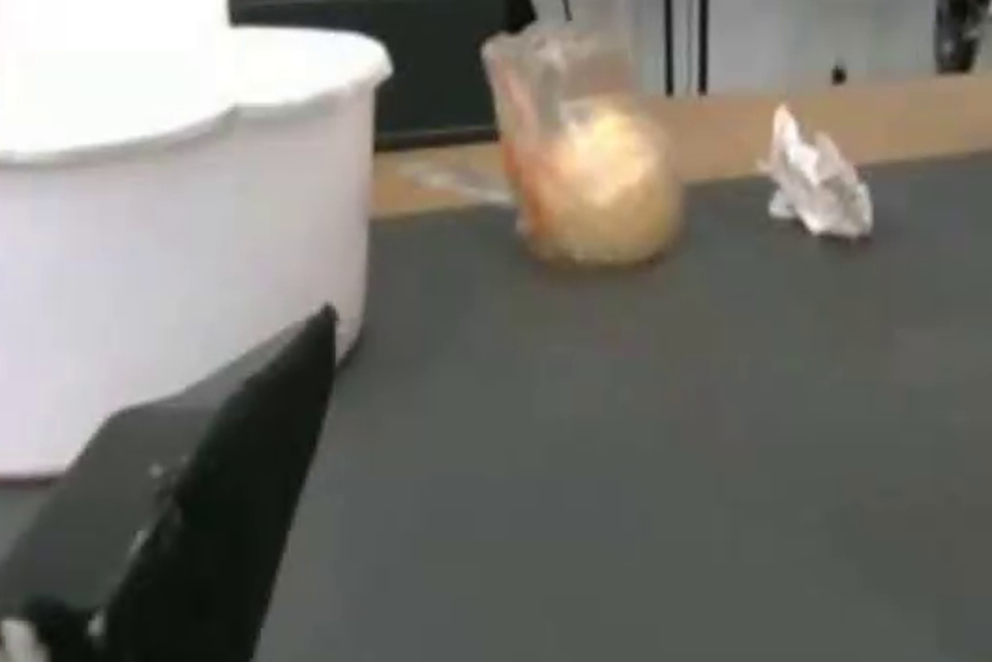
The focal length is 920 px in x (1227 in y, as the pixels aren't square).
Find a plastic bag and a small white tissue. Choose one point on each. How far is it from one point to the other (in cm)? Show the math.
Plastic bag: pixel (589, 165), depth: about 44.5 cm
Small white tissue: pixel (822, 190), depth: about 48.4 cm
Offset across the image: about 12.3 cm
Depth offset = 48.4 - 44.5 = 3.9 cm
Total distance = sqrt(offset across the image^2 + depth offset^2) = sqrt(12.3^2 + 3.9^2) = 12.9 cm
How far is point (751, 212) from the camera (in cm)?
53.7
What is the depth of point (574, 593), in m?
0.258
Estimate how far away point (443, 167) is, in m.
0.664
